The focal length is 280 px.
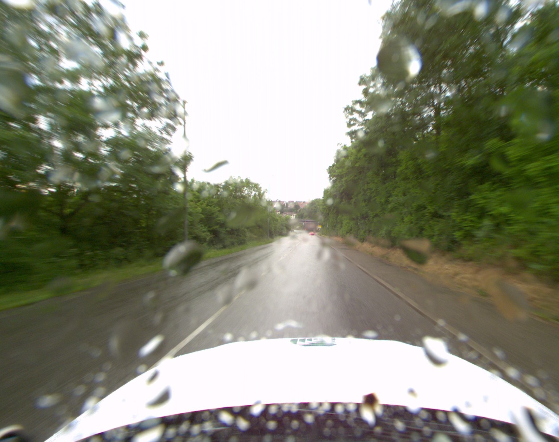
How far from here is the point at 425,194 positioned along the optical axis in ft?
35.8

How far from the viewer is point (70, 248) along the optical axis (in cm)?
1015

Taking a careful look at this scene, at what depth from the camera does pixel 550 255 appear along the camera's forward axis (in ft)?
17.5

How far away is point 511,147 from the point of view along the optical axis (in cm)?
715

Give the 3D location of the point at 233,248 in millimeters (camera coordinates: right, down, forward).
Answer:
(-3620, 2296, 23872)

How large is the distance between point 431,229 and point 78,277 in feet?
42.9

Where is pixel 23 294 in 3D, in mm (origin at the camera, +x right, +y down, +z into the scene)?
(-5709, 1662, 6957)

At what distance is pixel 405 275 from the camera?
9247mm

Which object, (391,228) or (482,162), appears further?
(391,228)

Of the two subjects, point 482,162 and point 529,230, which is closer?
point 529,230

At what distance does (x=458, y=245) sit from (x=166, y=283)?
9.96 metres

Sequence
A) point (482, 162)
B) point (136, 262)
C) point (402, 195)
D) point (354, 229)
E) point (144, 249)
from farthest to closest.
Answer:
1. point (354, 229)
2. point (402, 195)
3. point (144, 249)
4. point (136, 262)
5. point (482, 162)

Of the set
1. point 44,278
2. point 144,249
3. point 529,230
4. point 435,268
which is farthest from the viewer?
point 144,249

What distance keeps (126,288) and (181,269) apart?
11.3ft

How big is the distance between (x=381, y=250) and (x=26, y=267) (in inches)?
674

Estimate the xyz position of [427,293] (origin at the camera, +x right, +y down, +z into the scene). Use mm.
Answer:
(3549, 1706, 6335)

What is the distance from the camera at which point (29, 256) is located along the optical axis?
797 centimetres

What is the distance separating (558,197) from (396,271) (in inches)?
217

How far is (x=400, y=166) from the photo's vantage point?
17.0m

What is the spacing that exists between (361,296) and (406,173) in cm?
1064

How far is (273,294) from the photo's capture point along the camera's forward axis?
6982 mm

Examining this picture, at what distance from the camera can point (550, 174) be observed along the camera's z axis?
230 inches

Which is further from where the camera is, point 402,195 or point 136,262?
point 402,195
